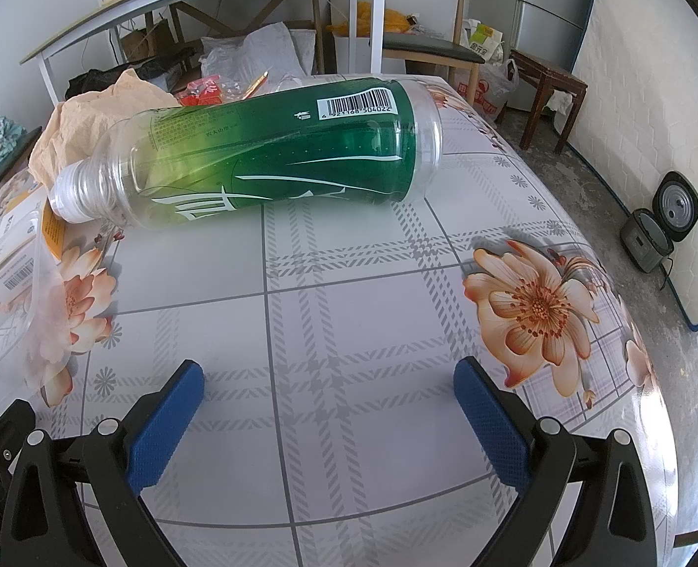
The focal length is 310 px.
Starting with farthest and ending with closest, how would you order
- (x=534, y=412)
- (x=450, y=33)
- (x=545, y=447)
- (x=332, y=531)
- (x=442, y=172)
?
(x=450, y=33) → (x=442, y=172) → (x=534, y=412) → (x=332, y=531) → (x=545, y=447)

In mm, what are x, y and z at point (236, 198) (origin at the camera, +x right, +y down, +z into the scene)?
(-54, -41, 136)

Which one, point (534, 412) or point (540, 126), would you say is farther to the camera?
point (540, 126)

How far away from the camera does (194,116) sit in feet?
0.36

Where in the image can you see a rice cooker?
(662, 225)

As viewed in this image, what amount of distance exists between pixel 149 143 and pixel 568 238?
0.25 metres

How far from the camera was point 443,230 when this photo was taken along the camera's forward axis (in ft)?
0.53

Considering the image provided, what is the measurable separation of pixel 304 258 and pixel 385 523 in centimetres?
12.3

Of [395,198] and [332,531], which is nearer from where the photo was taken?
[332,531]

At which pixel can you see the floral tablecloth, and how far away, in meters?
[379,299], 0.136 meters

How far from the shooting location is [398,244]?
0.16m

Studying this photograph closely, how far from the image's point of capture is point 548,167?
1.10 m

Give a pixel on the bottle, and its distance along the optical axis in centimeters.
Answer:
(271, 150), 12.0 centimeters

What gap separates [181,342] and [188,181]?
0.241ft

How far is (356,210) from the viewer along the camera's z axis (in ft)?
0.55

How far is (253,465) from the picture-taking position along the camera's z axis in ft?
0.30

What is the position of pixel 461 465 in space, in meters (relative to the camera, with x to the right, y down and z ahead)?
(0.044, 0.069, 0.095)

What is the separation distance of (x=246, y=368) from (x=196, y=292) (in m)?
0.05

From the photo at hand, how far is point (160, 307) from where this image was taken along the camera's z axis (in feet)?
0.42

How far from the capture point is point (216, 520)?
0.08 metres
